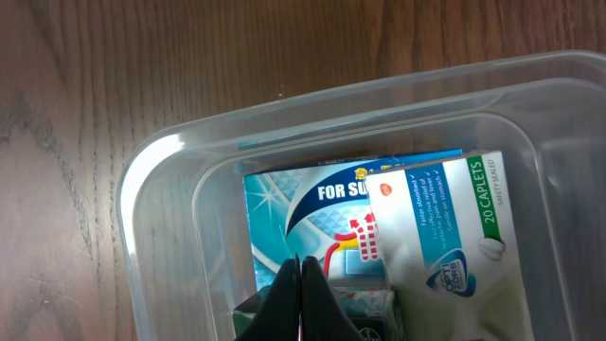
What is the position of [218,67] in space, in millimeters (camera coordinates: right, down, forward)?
(-46, -57, 173)

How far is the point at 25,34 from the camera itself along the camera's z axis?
0.591ft

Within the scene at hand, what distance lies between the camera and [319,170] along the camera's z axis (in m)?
0.14

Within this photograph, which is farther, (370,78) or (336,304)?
(370,78)

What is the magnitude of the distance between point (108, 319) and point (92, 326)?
11 mm

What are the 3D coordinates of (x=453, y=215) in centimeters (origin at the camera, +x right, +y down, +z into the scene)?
(5.5, 1.7, 11.1)

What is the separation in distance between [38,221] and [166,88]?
4.40 inches

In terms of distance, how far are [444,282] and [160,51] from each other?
18.3 centimetres

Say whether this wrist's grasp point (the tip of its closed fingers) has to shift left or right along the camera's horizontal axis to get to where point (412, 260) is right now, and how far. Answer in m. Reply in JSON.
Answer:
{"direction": "right", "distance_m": 0.041}

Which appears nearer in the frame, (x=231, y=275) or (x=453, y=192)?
(x=453, y=192)

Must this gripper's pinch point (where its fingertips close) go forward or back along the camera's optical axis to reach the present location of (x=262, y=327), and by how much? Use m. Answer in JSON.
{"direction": "back", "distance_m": 0.038}

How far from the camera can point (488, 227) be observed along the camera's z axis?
0.11 metres

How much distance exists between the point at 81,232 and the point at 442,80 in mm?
225

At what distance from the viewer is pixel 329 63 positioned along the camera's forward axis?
16.9 centimetres

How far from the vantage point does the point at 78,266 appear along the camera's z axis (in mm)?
181

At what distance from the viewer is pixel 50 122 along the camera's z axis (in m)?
0.18

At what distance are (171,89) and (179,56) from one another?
0.02 m

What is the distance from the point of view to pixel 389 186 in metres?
0.12

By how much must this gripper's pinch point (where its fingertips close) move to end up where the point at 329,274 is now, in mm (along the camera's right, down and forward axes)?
(14, 14, 48)

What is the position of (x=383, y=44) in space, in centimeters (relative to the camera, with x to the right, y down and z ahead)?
(4.6, -6.9, 16.8)

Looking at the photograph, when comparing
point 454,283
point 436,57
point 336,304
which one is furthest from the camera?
point 436,57

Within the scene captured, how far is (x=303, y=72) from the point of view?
170mm

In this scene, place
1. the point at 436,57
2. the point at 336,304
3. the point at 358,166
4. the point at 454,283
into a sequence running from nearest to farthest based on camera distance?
the point at 336,304 → the point at 454,283 → the point at 358,166 → the point at 436,57

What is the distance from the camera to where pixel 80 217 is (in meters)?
0.18

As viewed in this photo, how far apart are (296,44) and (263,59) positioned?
0.066 feet

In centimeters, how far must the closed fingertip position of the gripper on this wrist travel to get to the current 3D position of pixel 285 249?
5.0

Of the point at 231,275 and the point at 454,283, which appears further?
the point at 231,275
